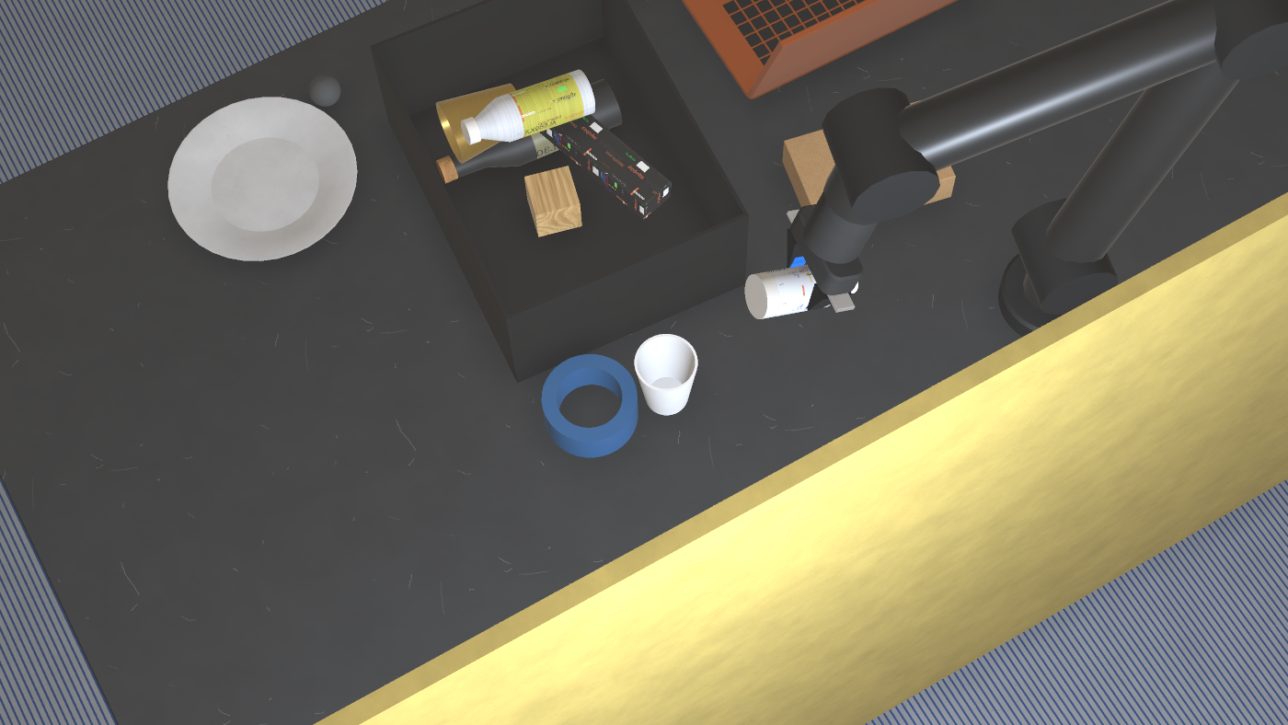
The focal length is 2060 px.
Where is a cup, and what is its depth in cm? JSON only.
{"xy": [666, 372], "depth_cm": 242.1}
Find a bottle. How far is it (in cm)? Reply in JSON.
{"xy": [780, 292], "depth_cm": 221.2}
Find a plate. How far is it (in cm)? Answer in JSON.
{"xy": [262, 178], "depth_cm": 255.6}
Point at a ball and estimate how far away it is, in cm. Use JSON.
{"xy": [324, 90], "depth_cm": 257.1}
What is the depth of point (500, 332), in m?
2.382
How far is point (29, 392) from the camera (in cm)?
244.2
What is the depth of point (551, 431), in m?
2.382
